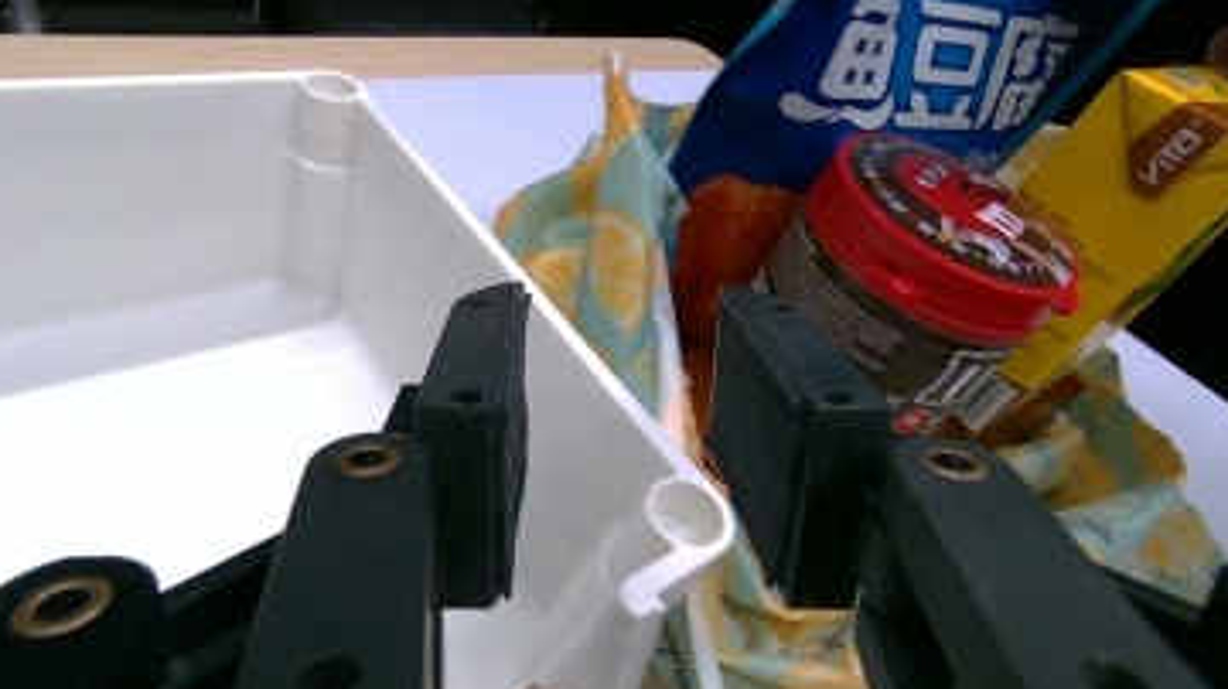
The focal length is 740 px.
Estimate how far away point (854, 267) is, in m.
0.169
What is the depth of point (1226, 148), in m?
0.173
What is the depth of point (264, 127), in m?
0.230
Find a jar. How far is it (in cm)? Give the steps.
Location: (926, 254)
Edges: (823, 170), (1002, 358)
Apparent span = sqrt((1002 - 823)**2 + (358 - 170)**2) = 260 px
Real span ~ 6.0 cm
Distance = focal length * real span / apparent span = 740 * 6.0 / 260 = 17.1 cm
